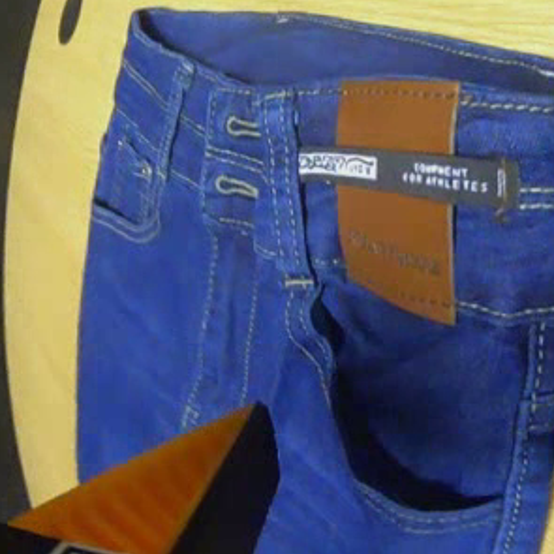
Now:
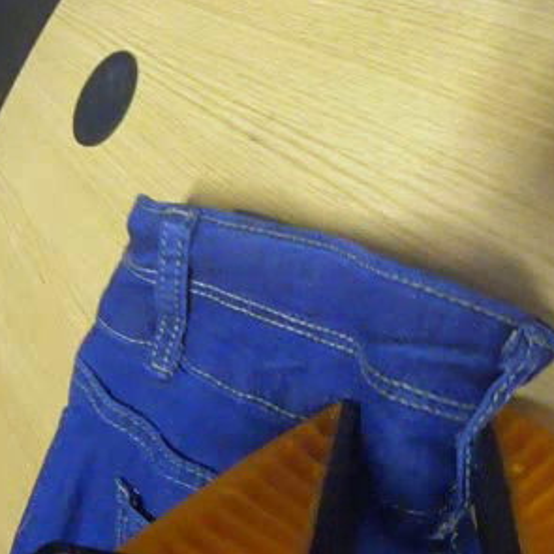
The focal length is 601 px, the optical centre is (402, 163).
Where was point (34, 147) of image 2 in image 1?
[45, 64]
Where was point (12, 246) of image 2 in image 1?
[47, 133]
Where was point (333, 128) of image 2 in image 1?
out of view
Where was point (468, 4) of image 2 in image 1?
out of view
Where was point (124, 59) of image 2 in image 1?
out of view
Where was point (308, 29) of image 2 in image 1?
out of view
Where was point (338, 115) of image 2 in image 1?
out of view
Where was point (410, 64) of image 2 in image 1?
out of view
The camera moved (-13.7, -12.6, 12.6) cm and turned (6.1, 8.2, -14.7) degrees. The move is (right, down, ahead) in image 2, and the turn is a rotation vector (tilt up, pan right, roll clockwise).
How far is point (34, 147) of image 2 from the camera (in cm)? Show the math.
Match in image 1: (45, 64)
Lens distortion: too large to triangulate
Estimated depth ≈ 31.7 cm
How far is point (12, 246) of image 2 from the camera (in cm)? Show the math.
Match in image 1: (47, 133)
Lens distortion: too large to triangulate
Estimated depth ≈ 29.7 cm
